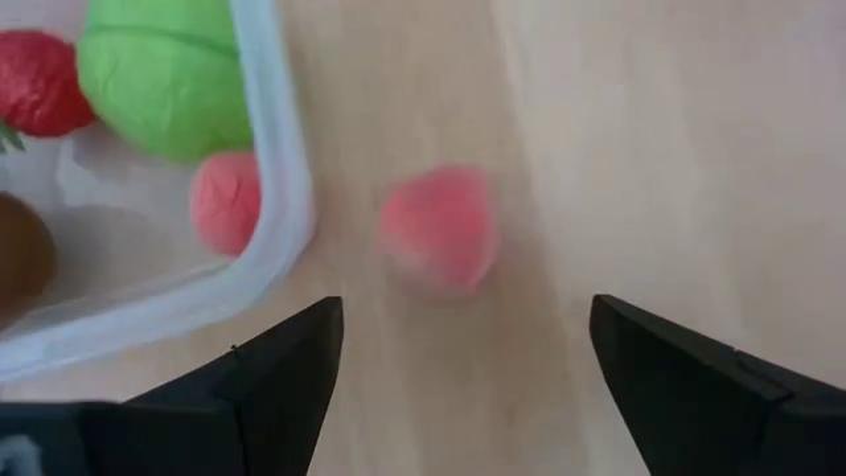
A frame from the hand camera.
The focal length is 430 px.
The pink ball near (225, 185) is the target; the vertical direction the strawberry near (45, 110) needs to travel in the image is down.
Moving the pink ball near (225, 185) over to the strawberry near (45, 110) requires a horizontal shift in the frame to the left.
